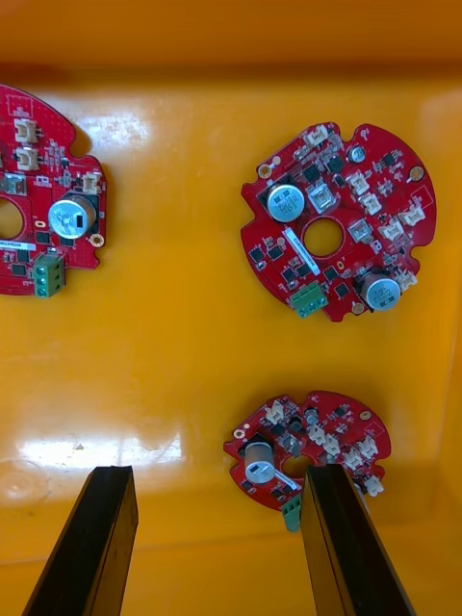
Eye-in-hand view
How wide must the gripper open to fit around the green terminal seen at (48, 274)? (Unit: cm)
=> 1.4 centimeters
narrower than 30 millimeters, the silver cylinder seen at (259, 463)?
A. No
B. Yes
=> B
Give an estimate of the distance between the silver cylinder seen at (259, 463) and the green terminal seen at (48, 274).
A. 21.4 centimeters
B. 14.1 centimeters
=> B
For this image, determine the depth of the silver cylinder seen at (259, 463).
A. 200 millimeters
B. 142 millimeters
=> A
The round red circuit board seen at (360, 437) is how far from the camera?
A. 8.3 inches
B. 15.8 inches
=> A
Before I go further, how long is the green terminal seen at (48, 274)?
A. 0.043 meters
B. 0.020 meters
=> B
